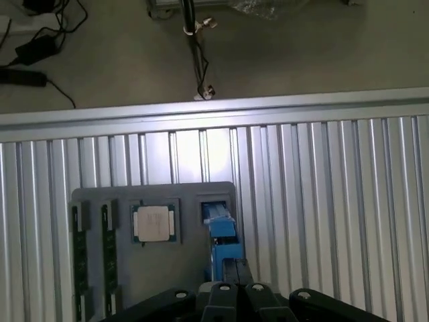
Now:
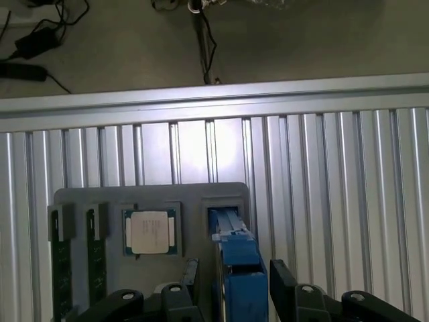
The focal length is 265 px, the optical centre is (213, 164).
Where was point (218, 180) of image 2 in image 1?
[210, 180]
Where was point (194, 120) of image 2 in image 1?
[190, 130]
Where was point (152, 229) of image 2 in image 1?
[155, 221]
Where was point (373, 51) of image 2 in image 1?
[358, 58]
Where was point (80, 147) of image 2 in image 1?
[93, 153]
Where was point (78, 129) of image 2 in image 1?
[92, 138]
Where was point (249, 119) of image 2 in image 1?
[236, 128]
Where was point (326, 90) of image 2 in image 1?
[299, 104]
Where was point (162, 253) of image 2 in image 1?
[164, 241]
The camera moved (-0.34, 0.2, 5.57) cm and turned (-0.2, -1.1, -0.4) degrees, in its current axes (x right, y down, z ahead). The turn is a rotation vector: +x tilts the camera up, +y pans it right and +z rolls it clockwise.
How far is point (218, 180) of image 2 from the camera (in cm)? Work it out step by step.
Same point in image 1: (210, 180)
Lens distortion: small
Corrected for the turn = (210, 180) rotated by (0.2, 1.1, 0.4) degrees = (215, 179)
Shift in x = 215 - 218 = -3 px, too small to triangulate
Estimated depth ≈ 28.3 cm
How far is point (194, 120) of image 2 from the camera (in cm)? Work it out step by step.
Same point in image 1: (190, 130)
Lens distortion: small
Corrected for the turn = (190, 130) rotated by (0.2, 1.1, 0.4) degrees = (195, 129)
Shift in y = 129 - 120 = 9 px, too small to triangulate
Estimated depth ≈ 28.6 cm
